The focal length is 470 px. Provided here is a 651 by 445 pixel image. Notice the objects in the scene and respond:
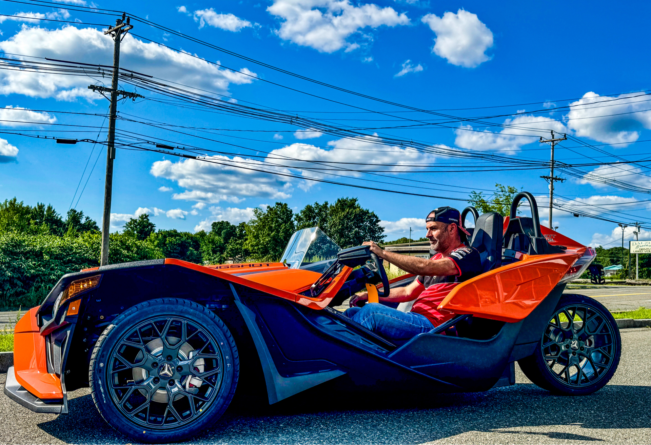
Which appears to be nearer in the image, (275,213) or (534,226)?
(534,226)

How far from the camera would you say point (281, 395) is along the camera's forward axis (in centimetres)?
256

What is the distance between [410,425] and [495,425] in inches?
20.2

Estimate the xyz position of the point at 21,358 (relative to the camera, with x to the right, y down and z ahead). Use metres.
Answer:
(-1.74, 0.78, 2.69)

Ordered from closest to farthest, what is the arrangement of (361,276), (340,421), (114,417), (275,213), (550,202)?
(114,417) → (340,421) → (361,276) → (550,202) → (275,213)

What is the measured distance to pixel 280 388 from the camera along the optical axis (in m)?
2.56

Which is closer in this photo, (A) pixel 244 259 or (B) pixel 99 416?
(B) pixel 99 416

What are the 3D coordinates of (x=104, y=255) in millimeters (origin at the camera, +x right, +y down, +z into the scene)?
(-8345, 1244, 17781)

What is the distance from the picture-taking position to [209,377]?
249 cm

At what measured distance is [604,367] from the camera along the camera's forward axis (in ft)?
11.6

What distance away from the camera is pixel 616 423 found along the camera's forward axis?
112 inches

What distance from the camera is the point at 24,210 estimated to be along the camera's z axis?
50.2m

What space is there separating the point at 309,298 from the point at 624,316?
8642 millimetres

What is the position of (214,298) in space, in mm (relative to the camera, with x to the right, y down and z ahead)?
(-617, 424, 2609)

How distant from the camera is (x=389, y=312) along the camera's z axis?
3.00 m

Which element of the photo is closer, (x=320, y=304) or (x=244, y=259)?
(x=320, y=304)

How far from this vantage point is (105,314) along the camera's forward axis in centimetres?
250

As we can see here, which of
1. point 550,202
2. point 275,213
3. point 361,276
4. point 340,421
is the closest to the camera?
point 340,421

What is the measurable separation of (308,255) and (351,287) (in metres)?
1.20

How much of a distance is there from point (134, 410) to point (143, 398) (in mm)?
106

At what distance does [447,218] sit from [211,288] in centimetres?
193

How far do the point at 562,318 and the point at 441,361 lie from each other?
4.36 meters

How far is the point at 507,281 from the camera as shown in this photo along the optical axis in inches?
123
